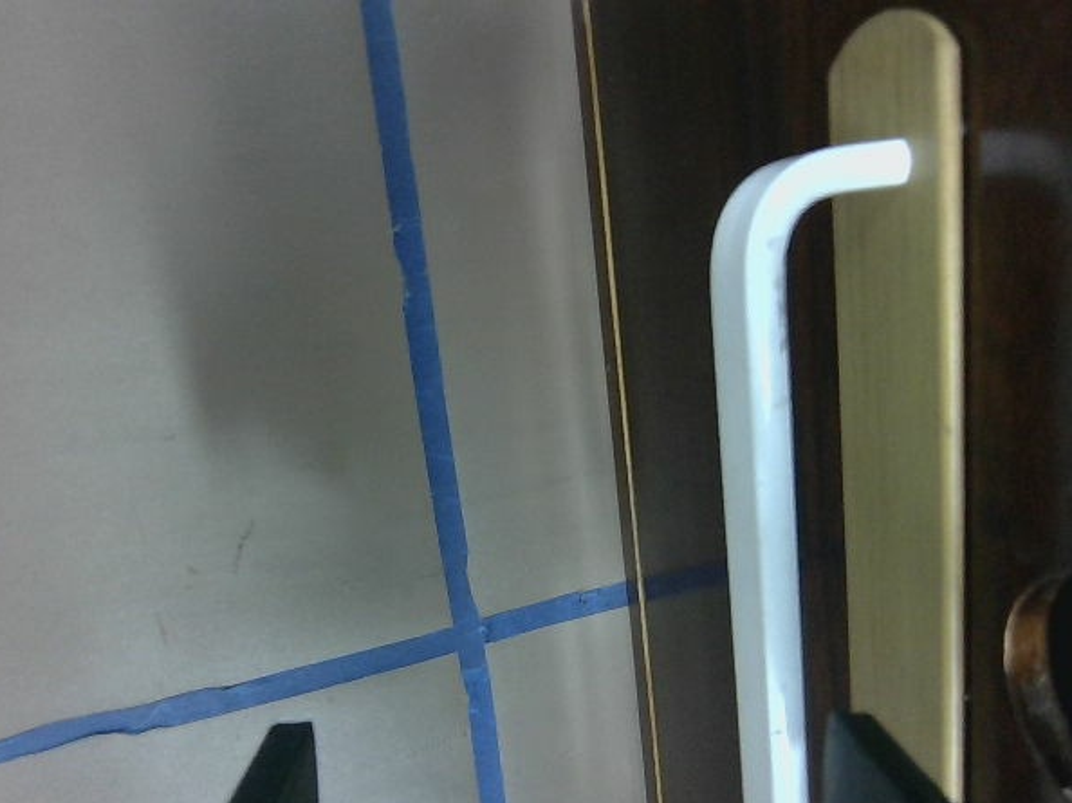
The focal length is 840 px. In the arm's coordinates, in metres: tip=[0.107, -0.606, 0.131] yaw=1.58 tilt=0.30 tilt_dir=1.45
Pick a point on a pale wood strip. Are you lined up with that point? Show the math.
Pale wood strip: pixel (894, 359)
Where the gripper would land: (421, 542)
Offset right in the image: about 0.059 m
Offset up in the image: about 0.070 m
Image right, in the arm's axes = (cos(yaw), sin(yaw)) = (cos(1.58), sin(1.58)) = (-0.009, 1.000)
Image up, in the arm's axes = (-sin(yaw), cos(yaw)) = (-1.000, -0.009)
Move = offset right * image right + offset up * image up = 0.059 * (-0.009, 1.000) + 0.070 * (-1.000, -0.009) = (-0.071, 0.058) m
New position = tip + move = (0.107, -0.606) + (-0.071, 0.058) = (0.036, -0.548) m
Length of the move = sqrt((-0.071)^2 + 0.058^2) = 0.092 m
Lined up (within 0.02 m)? 0.092 >= 0.02, so no
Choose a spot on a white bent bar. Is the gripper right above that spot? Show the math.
White bent bar: pixel (751, 540)
Where the gripper would land: (421, 542)
Offset right in the image: about 0.031 m
Offset up in the image: about 0.040 m
Image right, in the arm's axes = (cos(yaw), sin(yaw)) = (cos(1.58), sin(1.58)) = (-0.009, 1.000)
Image up, in the arm's axes = (-sin(yaw), cos(yaw)) = (-1.000, -0.009)
Move = offset right * image right + offset up * image up = 0.031 * (-0.009, 1.000) + 0.040 * (-1.000, -0.009) = (-0.040, 0.031) m
New position = tip + move = (0.107, -0.606) + (-0.040, 0.031) = (0.067, -0.575) m
Length of the move = sqrt((-0.040)^2 + 0.031^2) = 0.051 m
Lined up (within 0.02 m)? 0.051 >= 0.02, so no
